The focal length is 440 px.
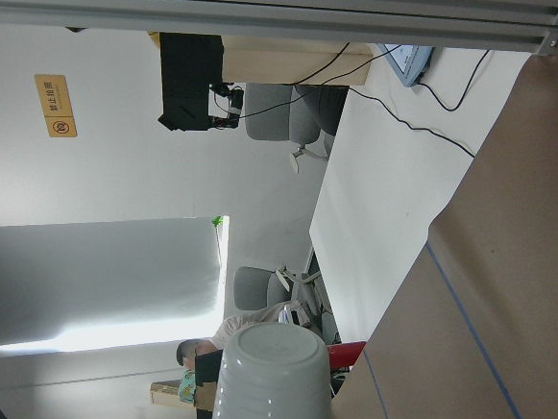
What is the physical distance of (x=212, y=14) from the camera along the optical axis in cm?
39.0

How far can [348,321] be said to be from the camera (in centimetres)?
142.1

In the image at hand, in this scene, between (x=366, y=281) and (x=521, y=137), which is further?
(x=366, y=281)

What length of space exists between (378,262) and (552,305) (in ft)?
2.223

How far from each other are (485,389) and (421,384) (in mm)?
188

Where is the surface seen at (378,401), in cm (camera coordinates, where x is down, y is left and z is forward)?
(42.4, -22.1, 98.5)

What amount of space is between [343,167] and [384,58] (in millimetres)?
394

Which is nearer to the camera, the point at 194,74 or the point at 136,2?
the point at 136,2

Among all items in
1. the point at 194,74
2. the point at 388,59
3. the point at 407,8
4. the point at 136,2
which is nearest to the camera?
the point at 136,2

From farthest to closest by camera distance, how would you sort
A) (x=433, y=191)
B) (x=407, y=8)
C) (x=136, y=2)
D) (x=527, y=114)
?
1. (x=433, y=191)
2. (x=527, y=114)
3. (x=407, y=8)
4. (x=136, y=2)

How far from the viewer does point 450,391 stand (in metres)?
0.719

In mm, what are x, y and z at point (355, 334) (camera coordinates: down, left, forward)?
(384, -235, 1363)

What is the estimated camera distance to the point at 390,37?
0.436 meters

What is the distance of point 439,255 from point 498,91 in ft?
0.935

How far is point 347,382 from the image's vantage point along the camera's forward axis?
1168 millimetres

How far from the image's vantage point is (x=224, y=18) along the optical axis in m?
0.395

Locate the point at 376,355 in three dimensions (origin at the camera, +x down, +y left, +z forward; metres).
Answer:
(0.324, -0.216, 0.990)

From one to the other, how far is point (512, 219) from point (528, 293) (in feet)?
0.307

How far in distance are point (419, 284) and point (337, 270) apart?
2.320ft

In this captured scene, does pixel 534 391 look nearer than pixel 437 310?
Yes

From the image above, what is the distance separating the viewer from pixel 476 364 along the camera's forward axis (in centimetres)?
65.1

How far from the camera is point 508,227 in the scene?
575 millimetres

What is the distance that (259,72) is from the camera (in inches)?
44.98
